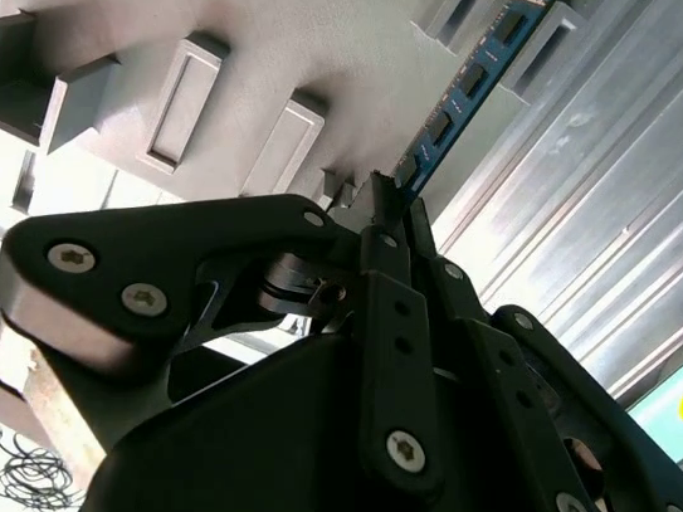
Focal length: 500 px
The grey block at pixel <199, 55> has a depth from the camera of 0.20 m.
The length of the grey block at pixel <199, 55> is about 0.06 m.
